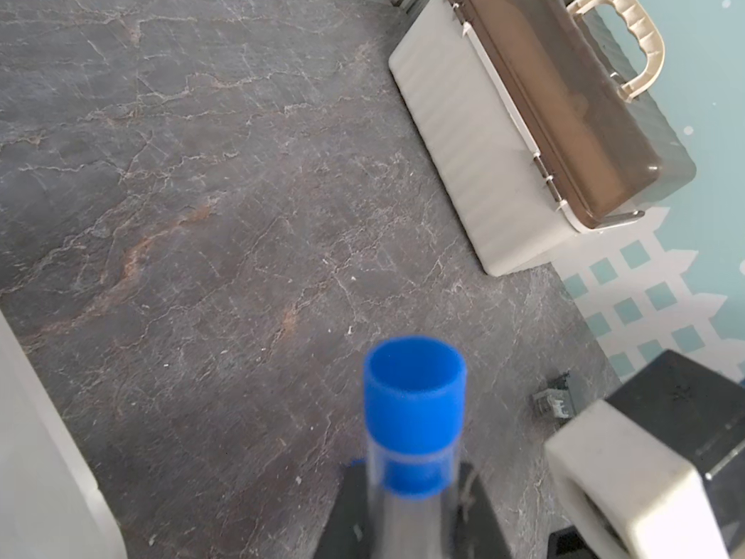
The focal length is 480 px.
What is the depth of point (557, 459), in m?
0.117
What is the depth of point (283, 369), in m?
0.338
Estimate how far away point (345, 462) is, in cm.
33.4
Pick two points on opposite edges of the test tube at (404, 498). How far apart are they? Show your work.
Actual span: about 1.4 cm
Edge pixels: (369, 498), (456, 498)
Span in the image = 456 - 369 = 87 px
